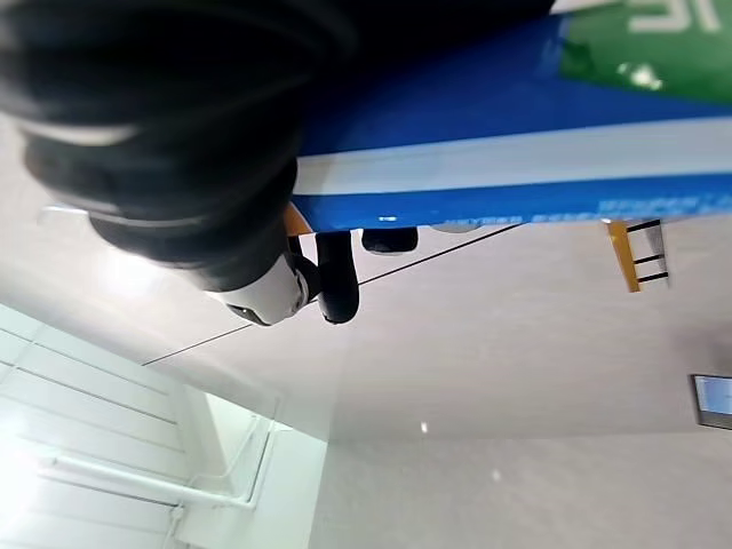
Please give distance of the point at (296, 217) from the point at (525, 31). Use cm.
7.0 centimeters.

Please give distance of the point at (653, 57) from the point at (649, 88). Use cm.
0.9 centimeters.

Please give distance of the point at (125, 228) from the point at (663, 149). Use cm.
11.3 centimeters.

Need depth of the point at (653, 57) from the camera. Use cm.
6.5 centimeters.

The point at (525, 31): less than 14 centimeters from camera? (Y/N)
Y.

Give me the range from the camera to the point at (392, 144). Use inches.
3.6 inches.

